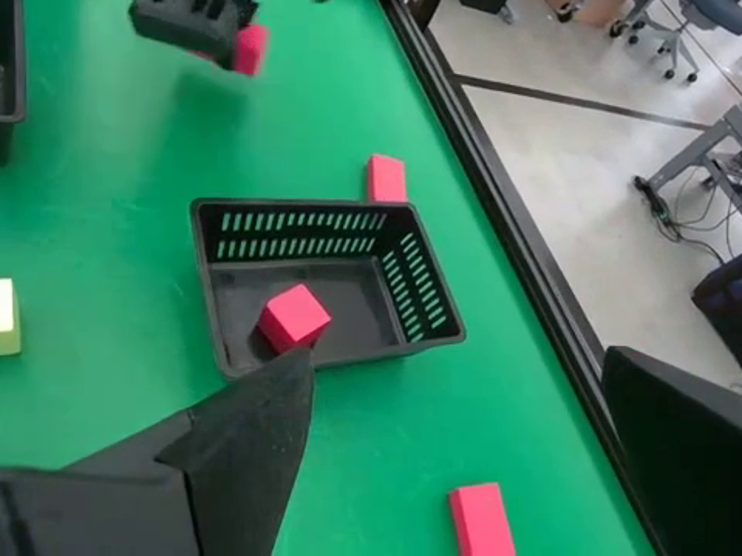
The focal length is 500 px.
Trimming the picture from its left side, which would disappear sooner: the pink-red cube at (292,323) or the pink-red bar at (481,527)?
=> The pink-red cube
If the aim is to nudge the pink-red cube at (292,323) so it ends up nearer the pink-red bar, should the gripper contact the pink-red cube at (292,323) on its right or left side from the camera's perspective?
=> Left
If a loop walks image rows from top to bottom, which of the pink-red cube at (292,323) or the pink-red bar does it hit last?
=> The pink-red bar
